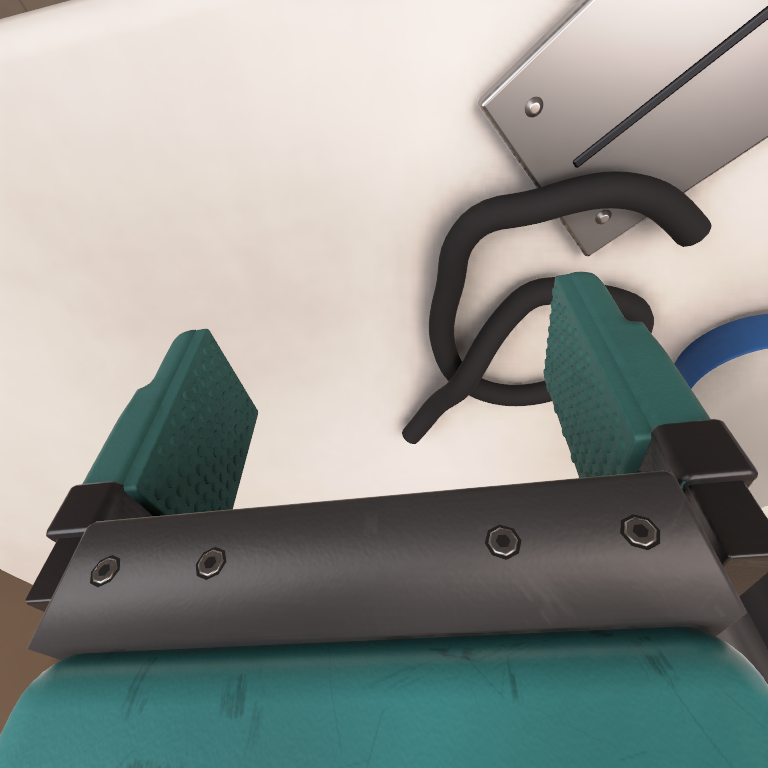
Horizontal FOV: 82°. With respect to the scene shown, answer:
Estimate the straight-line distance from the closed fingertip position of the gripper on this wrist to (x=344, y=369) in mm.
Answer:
147

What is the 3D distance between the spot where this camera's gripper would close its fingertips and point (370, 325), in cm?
12.3

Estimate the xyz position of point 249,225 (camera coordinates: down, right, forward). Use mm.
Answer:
(-76, -64, 208)

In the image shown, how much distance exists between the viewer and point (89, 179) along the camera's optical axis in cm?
19.3

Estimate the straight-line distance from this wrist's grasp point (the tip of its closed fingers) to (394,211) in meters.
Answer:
0.101

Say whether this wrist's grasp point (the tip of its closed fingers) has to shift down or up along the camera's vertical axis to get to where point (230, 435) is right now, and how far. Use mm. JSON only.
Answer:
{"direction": "down", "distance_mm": 24}

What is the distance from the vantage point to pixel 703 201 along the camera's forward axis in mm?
199

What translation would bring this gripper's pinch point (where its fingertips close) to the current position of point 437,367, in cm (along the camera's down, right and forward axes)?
(-0.1, 3.4, 14.4)

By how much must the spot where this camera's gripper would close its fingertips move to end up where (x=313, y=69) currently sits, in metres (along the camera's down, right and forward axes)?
(-0.109, -0.027, 0.033)

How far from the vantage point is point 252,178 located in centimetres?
19.2

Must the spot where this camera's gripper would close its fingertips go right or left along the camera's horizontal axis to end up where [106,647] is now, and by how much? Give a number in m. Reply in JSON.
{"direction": "left", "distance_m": 0.039}

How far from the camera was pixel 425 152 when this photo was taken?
0.605 feet

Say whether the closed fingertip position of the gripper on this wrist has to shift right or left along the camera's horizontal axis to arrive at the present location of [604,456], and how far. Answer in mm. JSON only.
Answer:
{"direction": "right", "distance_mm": 46}

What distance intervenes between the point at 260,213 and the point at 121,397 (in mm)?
176

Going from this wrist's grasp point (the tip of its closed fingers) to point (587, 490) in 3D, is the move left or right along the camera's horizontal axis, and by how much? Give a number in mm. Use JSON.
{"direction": "right", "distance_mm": 29}

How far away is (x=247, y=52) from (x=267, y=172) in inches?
1.66

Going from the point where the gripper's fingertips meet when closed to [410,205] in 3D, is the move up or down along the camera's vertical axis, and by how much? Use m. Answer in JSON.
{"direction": "up", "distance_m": 0.073}

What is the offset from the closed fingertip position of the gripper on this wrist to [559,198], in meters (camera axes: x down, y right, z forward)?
(-0.066, 0.071, 0.046)

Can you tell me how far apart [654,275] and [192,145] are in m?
0.230

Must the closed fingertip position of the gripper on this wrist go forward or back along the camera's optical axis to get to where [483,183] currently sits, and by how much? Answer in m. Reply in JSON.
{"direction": "forward", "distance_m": 0.063}
